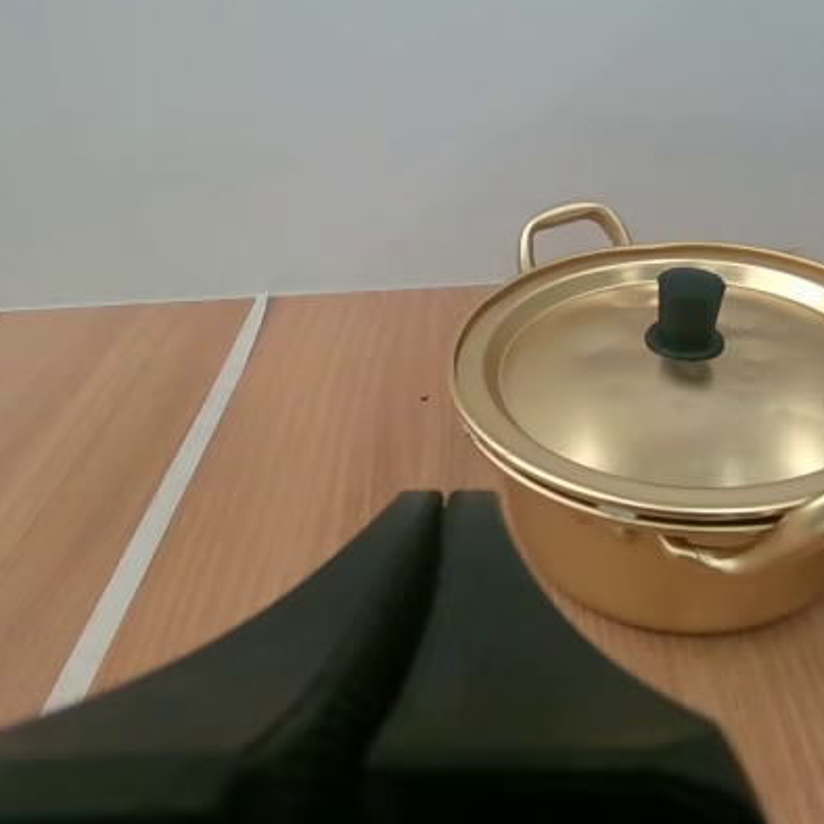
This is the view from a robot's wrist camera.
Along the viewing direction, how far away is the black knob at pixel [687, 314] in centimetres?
27.3 centimeters.
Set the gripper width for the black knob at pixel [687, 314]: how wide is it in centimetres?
2.0 centimeters.
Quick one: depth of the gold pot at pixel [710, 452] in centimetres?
24.4 centimeters.
